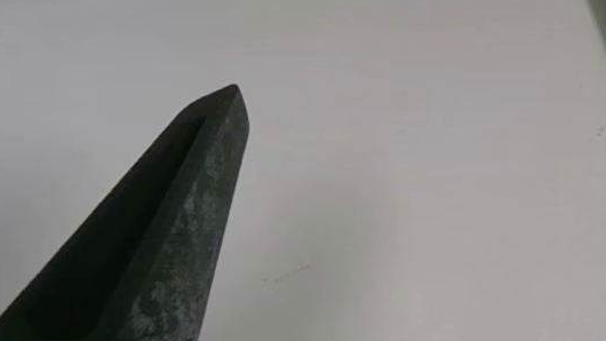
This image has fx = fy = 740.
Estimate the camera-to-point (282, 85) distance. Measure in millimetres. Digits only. 290
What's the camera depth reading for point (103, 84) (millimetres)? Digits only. 297
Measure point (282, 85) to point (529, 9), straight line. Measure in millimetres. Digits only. 104
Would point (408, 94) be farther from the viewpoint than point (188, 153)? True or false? true
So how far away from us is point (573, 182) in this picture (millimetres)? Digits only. 263
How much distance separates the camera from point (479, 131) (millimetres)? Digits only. 274
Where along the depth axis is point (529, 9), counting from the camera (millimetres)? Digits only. 289
